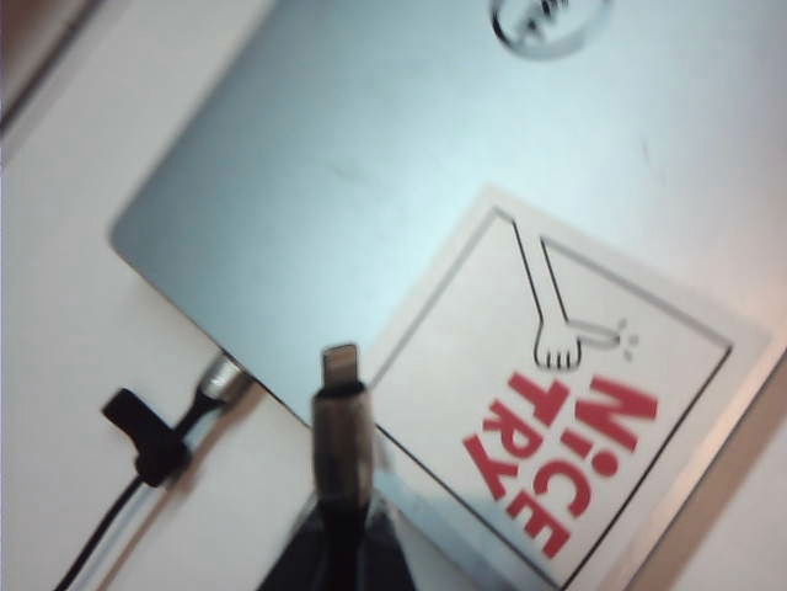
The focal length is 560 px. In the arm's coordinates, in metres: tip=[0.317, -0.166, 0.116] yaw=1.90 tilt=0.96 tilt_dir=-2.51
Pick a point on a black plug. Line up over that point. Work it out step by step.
Black plug: pixel (146, 432)
Going straight down, the gripper lands at: (468, 525)
Gap right in the image ≈ -0.130 m
Gap up in the image ≈ 0.031 m
Image right, in the arm's axes = (cos(yaw), sin(yaw)) = (cos(1.90), sin(1.90)) = (-0.323, 0.946)
Image up, in the arm's axes = (-sin(yaw), cos(yaw)) = (-0.946, -0.323)
Move = gap right × image right + gap up × image up = -0.130 × (-0.323, 0.946) + 0.031 × (-0.946, -0.323) = (0.013, -0.133) m
Target = tip + move = (0.317, -0.166) + (0.013, -0.133) = (0.330, -0.299) m
Length of the move = √(0.013² + (-0.133)²) = 0.134 m
Lined up before the move (within 0.02 m)? 0.134 ≥ 0.02, so no
